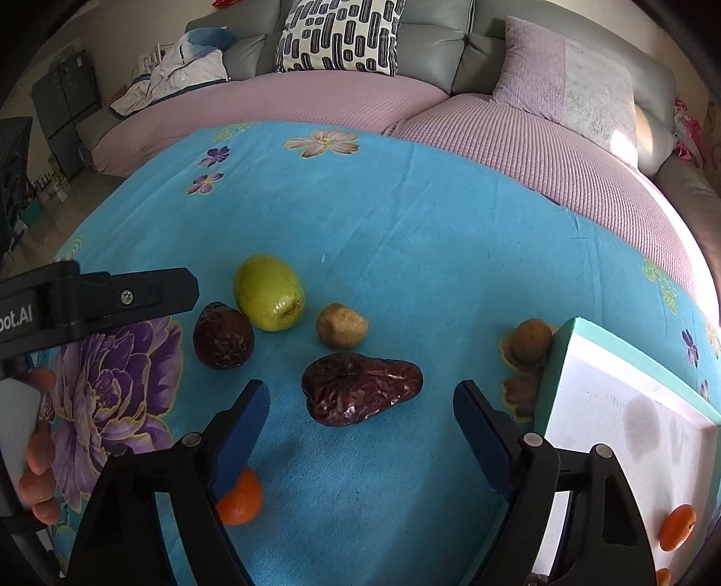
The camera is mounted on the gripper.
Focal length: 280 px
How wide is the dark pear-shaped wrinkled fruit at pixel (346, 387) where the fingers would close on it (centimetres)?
about 2.9 cm
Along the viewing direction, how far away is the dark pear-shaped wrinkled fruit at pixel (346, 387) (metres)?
about 0.109 m
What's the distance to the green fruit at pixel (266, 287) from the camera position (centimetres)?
about 13.6 cm
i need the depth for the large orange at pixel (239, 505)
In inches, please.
about 3.3 in
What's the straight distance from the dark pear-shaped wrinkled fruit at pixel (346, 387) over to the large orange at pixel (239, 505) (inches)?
about 2.7 in
